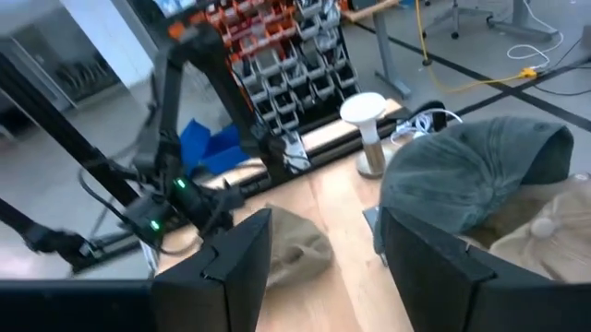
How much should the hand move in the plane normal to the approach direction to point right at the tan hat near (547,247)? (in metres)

Right by 0.188 metres, then down by 0.085 metres.

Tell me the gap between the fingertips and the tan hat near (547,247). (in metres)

0.230 metres.

